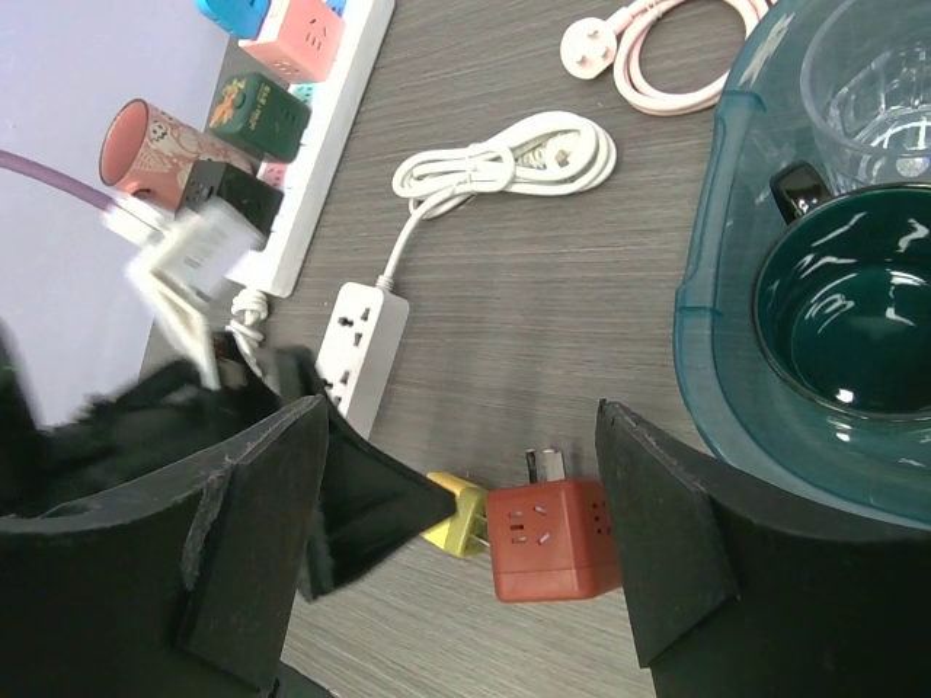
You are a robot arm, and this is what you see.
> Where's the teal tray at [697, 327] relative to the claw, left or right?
Right.
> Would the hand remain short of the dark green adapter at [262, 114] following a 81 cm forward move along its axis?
No.
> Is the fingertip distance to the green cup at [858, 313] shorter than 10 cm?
No.
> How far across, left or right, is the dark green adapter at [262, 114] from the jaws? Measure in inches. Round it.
7 in to the left.
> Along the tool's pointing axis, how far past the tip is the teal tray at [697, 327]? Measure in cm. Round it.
Roughly 8 cm.
